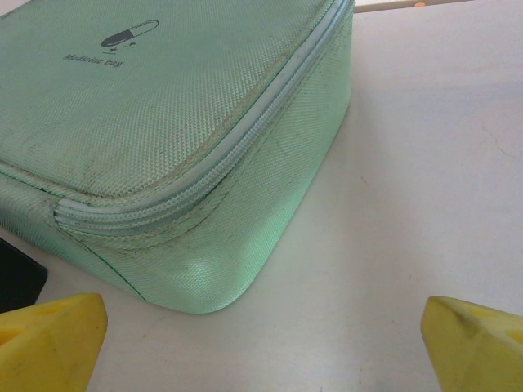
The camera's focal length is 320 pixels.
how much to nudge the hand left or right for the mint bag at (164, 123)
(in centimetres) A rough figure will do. left by 4 centimetres
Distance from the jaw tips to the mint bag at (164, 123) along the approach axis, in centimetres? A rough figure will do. about 5 centimetres
